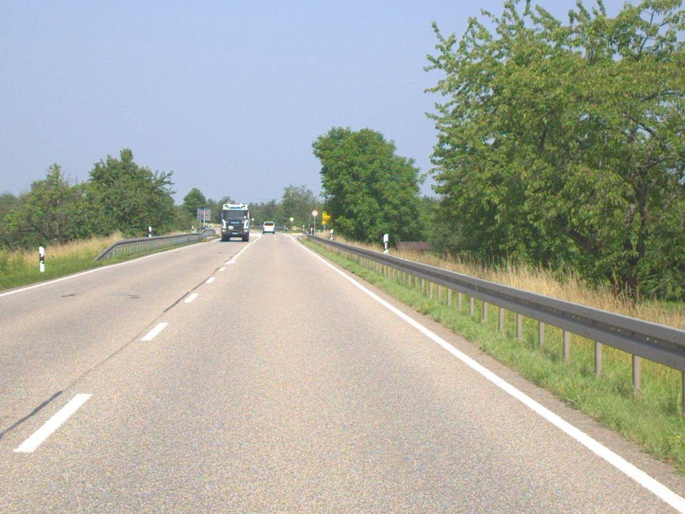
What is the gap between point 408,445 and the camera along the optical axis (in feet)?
43.9

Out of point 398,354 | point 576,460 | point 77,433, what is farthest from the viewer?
point 398,354

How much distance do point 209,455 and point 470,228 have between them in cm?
4963

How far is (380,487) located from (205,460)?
5.46 feet

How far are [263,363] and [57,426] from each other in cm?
678

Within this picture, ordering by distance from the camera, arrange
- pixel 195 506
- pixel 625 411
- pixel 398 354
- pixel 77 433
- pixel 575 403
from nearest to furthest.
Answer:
pixel 195 506 < pixel 77 433 < pixel 625 411 < pixel 575 403 < pixel 398 354

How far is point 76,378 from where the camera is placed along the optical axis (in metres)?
18.5

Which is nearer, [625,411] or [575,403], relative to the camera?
[625,411]

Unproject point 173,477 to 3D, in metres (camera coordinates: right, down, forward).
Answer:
(-1.03, 1.33, 11.51)

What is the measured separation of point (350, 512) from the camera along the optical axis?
10.3m

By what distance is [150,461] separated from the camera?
12279mm

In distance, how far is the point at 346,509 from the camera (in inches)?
407

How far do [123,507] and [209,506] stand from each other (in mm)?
467

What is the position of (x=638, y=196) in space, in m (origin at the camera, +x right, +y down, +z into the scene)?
(5.99, -1.21, 38.54)

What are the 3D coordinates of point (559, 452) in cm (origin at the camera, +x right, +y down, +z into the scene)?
(148, 133, 1301)

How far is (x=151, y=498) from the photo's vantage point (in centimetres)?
1061

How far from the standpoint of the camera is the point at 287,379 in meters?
18.8

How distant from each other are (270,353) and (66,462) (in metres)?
10.6

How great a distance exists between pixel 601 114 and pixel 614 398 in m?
23.2

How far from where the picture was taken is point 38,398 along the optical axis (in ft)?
53.5

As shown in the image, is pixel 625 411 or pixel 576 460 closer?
pixel 576 460

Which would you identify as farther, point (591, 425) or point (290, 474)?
point (591, 425)

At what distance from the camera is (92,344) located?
23.3 m
